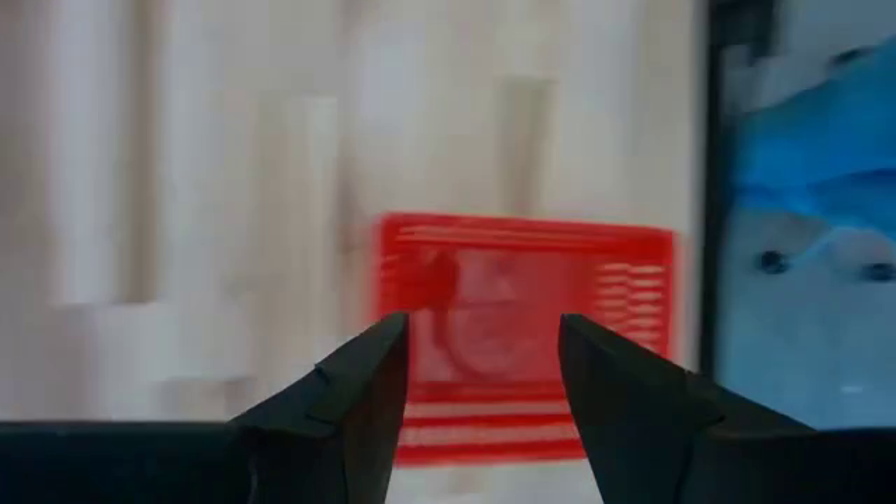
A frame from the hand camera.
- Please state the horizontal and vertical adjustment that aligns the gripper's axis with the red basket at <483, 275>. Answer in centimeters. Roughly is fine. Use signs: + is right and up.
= [1, -5]
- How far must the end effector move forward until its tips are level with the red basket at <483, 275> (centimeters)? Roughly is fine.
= 15
